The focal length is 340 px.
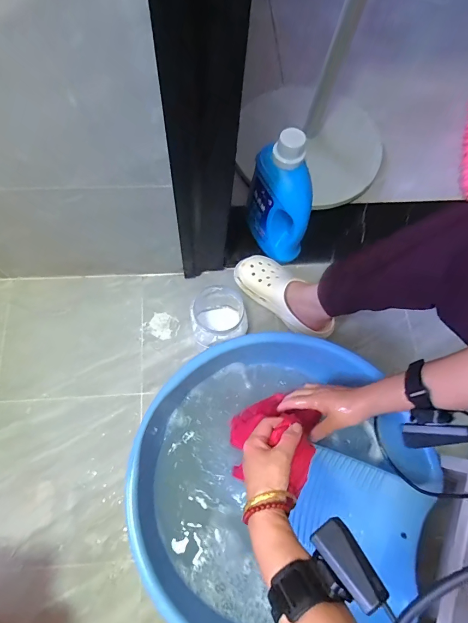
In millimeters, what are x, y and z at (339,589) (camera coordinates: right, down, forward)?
(91, 240, 284)

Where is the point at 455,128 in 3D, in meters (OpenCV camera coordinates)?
(0.591, -0.486, 0.982)

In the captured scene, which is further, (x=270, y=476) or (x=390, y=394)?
(x=390, y=394)

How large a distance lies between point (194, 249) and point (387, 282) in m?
0.358

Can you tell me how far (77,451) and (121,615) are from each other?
0.961 feet

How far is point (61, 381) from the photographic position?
69.4 cm

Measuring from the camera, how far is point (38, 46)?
35.1 centimetres

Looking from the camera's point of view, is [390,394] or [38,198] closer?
[390,394]

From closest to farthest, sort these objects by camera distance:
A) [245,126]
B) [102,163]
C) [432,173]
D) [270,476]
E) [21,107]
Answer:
[270,476], [21,107], [102,163], [432,173], [245,126]

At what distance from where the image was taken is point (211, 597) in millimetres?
496

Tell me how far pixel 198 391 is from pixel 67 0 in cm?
52.9

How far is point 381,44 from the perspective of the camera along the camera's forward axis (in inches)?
44.76

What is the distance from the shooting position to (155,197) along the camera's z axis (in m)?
0.562

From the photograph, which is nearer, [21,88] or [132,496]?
[21,88]

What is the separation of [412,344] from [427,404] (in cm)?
38.4

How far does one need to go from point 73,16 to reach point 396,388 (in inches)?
21.26

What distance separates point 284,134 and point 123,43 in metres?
0.321

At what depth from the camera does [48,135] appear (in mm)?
444

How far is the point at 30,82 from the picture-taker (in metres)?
0.380

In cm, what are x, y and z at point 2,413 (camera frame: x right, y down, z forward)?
(-47.3, 21.1, 66.3)

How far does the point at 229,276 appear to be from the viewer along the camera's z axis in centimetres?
82.4

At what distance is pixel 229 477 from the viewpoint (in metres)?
0.575

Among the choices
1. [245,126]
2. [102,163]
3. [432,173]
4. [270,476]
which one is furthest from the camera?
[245,126]
